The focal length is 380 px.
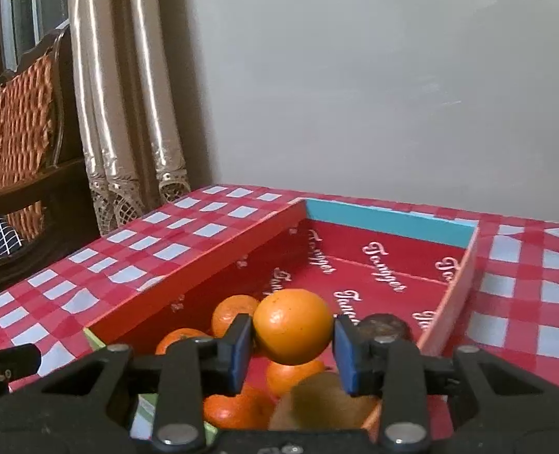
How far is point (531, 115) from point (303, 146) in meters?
0.347

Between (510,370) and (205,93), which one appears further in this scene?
(205,93)

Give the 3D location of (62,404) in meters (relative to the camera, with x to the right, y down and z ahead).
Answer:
(-0.041, 0.033, 0.059)

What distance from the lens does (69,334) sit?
0.957 ft

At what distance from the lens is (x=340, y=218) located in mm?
351

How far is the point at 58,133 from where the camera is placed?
2.435 feet

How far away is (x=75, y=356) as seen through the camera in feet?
0.874

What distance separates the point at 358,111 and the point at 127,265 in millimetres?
372

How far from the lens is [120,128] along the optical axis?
640 millimetres

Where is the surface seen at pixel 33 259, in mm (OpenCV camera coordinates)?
(-541, 70, 725)

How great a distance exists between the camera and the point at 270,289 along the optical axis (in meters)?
0.331

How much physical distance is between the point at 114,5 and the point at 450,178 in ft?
2.098

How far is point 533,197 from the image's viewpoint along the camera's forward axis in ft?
1.397

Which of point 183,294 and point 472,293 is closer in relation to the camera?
point 183,294

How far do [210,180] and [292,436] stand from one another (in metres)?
0.716

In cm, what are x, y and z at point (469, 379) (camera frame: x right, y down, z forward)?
(4.0, 3.2, 7.0)

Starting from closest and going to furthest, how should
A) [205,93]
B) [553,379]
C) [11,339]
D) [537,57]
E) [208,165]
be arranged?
1. [553,379]
2. [11,339]
3. [537,57]
4. [205,93]
5. [208,165]

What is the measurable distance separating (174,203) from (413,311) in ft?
1.376

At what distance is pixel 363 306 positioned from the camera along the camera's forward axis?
293 millimetres

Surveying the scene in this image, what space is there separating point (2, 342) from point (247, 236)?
256mm

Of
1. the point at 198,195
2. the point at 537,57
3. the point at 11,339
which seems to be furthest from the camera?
the point at 198,195

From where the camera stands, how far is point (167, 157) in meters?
0.683

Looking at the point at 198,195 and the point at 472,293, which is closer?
the point at 472,293
